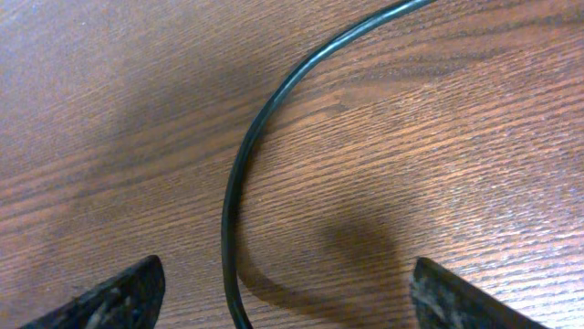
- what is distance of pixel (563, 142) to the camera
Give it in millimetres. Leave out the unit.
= 105
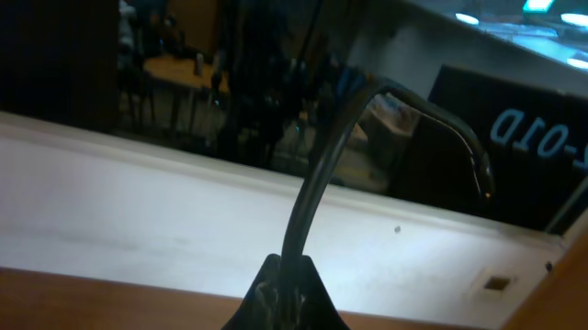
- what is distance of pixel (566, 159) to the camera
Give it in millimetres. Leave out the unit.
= 808
